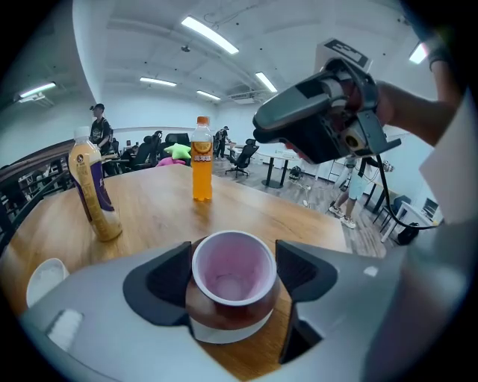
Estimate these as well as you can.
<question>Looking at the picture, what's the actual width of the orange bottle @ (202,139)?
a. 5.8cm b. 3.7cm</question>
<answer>a</answer>
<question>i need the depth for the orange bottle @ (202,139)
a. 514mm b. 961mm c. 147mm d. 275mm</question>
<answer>d</answer>
